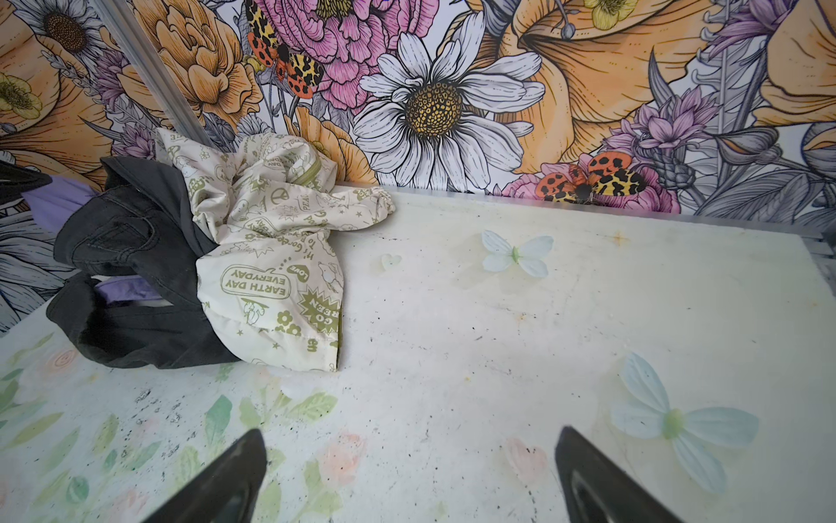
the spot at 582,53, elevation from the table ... 7.4 inches
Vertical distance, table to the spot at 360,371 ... 0.0 inches
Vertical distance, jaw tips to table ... 8.4 inches
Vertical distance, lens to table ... 12.5 inches
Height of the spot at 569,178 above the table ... 1.0 inches
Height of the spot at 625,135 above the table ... 3.7 inches
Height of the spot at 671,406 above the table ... 0.0 inches
